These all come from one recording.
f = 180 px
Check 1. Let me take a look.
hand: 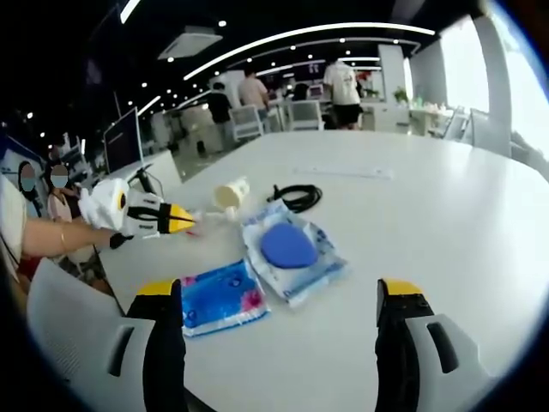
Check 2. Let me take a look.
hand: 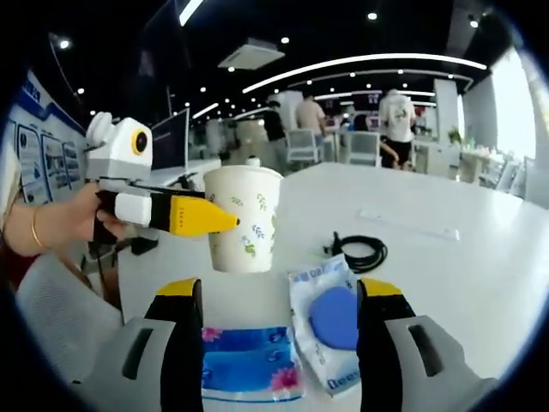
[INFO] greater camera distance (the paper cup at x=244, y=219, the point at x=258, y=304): the point at x=258, y=304
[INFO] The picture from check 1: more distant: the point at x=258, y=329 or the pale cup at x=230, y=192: the pale cup at x=230, y=192
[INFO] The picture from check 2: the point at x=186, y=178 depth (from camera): 59.5 cm
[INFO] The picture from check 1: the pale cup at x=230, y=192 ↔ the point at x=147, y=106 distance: 543.9 cm
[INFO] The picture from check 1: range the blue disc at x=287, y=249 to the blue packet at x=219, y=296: 12.8 cm
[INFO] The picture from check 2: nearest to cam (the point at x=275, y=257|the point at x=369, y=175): the point at x=275, y=257
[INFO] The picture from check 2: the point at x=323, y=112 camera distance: 298.9 cm
